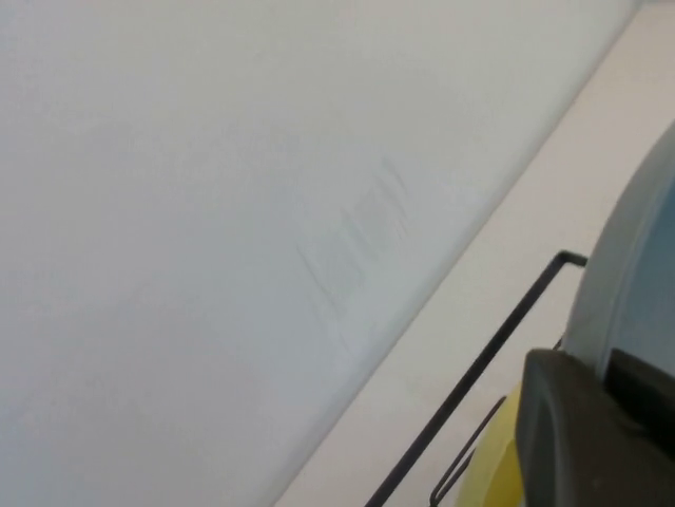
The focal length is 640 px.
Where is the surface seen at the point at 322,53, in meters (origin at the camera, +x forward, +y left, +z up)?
(0.529, 0.007, 0.172)

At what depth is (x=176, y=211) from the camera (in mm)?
481

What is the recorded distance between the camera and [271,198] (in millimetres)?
528

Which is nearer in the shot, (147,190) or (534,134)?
(147,190)

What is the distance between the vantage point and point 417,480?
1.749 ft

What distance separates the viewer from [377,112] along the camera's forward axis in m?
0.576

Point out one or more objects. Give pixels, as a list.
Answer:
- yellow plate (494, 465)

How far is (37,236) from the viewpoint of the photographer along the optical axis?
42.8 centimetres

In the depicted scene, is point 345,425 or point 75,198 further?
point 345,425

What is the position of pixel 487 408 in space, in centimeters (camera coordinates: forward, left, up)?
(53.9, -13.2, -12.3)

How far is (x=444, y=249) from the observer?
66.2 cm

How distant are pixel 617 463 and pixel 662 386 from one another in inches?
0.98

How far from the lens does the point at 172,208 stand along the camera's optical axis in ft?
1.572

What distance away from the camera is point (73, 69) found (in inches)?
16.51

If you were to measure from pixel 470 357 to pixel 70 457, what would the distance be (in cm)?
34.8

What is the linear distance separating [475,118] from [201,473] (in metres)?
0.426

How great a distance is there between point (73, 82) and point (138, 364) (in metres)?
0.208
